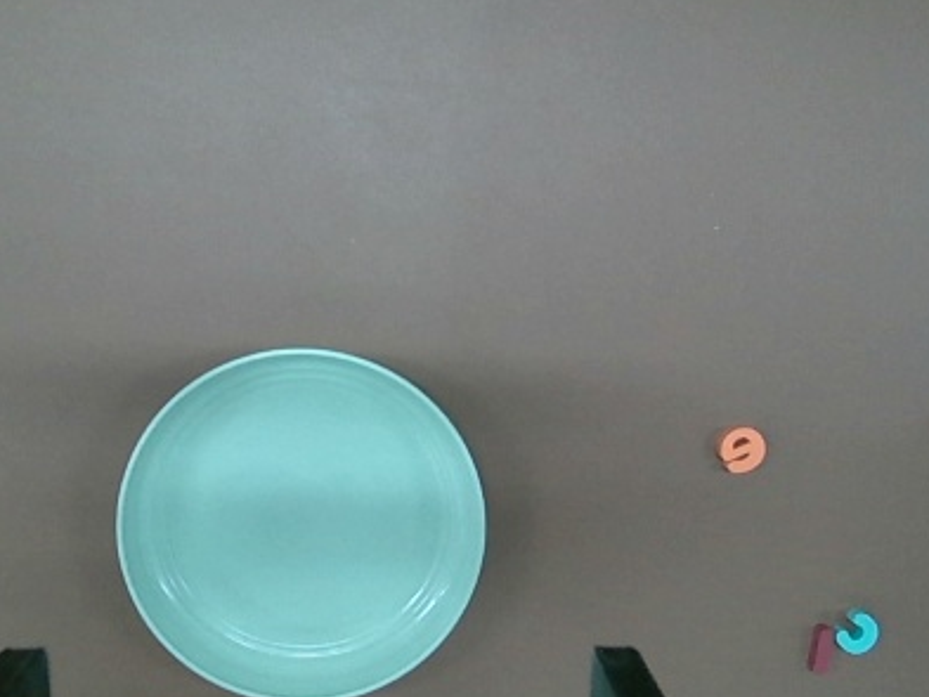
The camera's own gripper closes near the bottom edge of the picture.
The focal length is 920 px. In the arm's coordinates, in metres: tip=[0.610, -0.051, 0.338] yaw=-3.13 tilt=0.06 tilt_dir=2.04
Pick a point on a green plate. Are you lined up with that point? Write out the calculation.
Green plate: at (303, 502)
Going straight down, the gripper lands at: (346, 355)
Offset right in the picture ≈ -0.026 m
Offset up in the picture ≈ -0.086 m
Picture right, in the arm's axes = (cos(yaw), sin(yaw)) = (cos(-3.13), sin(-3.13)) = (-1.000, -0.012)
Picture up, in the arm's axes = (-sin(yaw), cos(yaw)) = (0.012, -1.000)
Move = offset right × picture right + offset up × picture up = -0.026 × (-1.000, -0.012) + (-0.086) × (0.012, -1.000) = (0.025, 0.086) m
New position = tip + move = (0.610, -0.051) + (0.025, 0.086) = (0.635, 0.035) m
Distance to move = √(0.025² + 0.086²) = 0.090 m
Lined up (within 0.02 m)? 0.090 ≥ 0.02, so no
